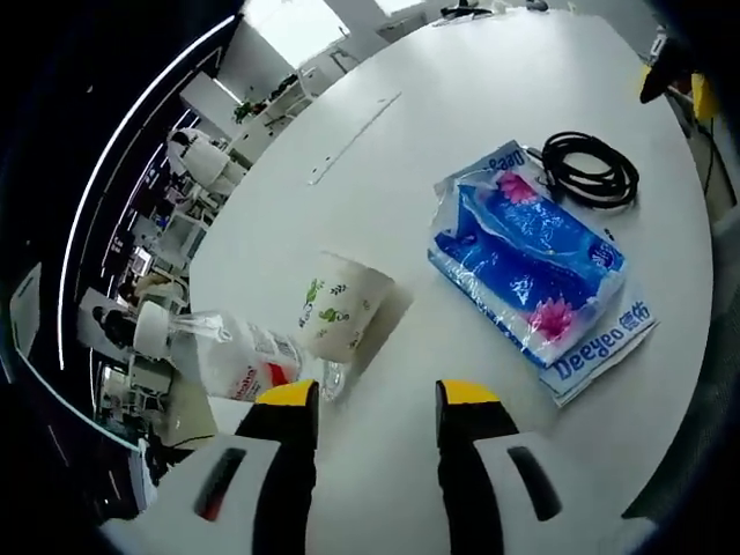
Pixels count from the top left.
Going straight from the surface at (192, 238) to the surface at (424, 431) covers two hundred seventy-nine centimetres.
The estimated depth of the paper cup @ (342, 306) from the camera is eighteen centimetres.
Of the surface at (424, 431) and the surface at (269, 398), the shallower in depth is the surface at (269, 398).
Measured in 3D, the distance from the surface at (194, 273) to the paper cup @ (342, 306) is seventy-eight centimetres.
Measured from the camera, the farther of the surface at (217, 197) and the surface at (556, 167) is the surface at (217, 197).
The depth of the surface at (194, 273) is sixty-six centimetres.
